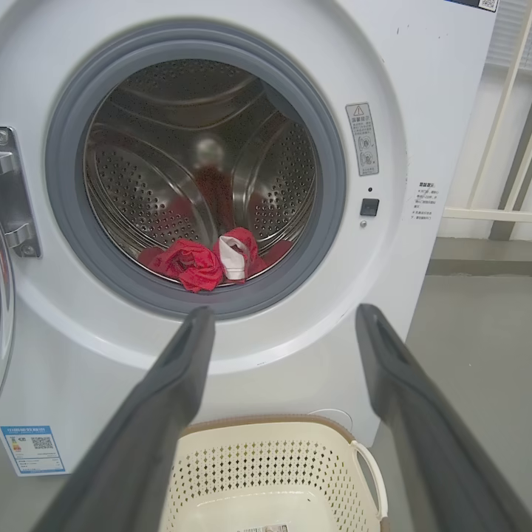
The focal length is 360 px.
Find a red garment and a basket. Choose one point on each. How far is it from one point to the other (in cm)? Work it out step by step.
Red garment: at (186, 263), depth ≈ 55.6 cm
Basket: at (269, 477), depth ≈ 61.1 cm
Gap in the image plane ≈ 38.3 cm
Depth gap = 61.1 − 55.6 = 5.5 cm
Distance = √(gap in the image plane² + depth gap²) = √(38.3² + 5.5²) = 38.7 cm
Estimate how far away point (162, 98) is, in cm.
68.1
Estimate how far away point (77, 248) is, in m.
0.429
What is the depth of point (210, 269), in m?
0.550
